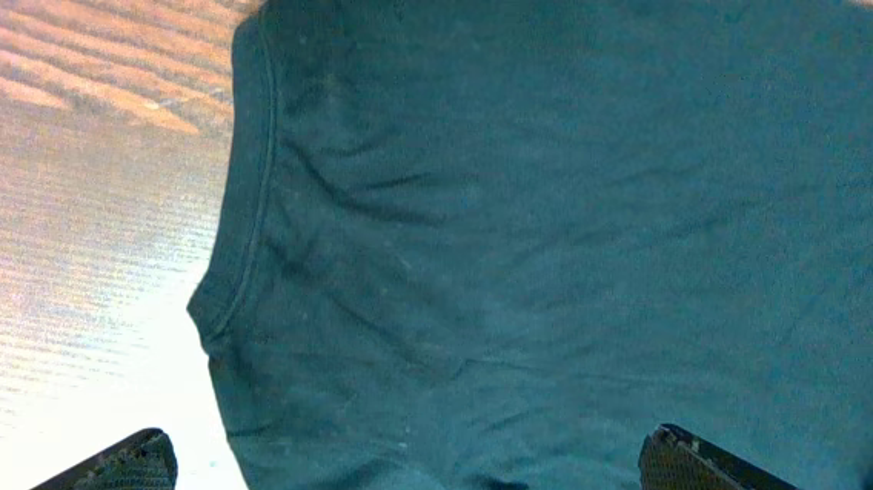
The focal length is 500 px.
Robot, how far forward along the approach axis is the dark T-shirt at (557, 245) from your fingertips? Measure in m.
0.214 meters
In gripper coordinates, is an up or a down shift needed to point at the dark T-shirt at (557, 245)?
Down
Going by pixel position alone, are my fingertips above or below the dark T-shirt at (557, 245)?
Below
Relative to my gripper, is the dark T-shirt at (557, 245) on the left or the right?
Right
